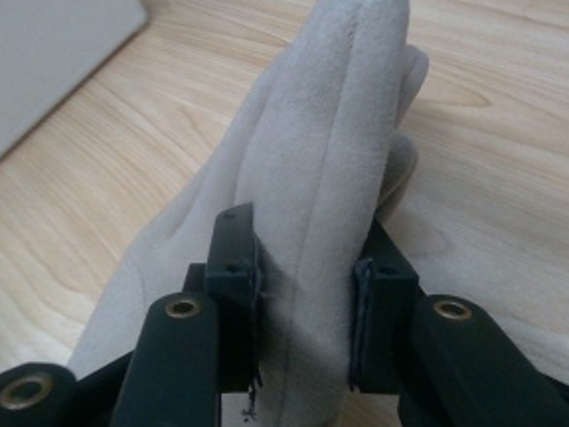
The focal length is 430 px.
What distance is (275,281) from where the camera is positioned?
87 mm

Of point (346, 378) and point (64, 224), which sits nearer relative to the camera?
point (346, 378)

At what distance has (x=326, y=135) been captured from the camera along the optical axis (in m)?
0.08

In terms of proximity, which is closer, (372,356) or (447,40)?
(372,356)

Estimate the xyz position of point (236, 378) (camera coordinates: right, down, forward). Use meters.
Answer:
(-0.009, 0.031, 0.080)

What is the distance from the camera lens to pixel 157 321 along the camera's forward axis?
67 mm

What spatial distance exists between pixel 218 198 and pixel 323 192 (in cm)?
7.4

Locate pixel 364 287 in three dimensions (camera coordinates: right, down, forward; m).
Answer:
(0.014, 0.013, 0.079)

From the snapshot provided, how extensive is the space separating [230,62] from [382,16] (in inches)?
6.09

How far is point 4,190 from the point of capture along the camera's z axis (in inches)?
8.26

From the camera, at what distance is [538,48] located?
0.18m

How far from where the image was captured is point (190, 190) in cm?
17.4

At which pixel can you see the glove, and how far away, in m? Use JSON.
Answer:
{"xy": [336, 105], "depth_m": 0.083}

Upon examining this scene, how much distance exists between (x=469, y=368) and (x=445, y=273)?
88mm

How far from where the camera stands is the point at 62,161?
21.2 cm

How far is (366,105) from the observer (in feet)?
0.27

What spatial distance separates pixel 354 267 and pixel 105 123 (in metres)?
0.18

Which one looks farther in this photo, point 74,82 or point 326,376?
point 74,82
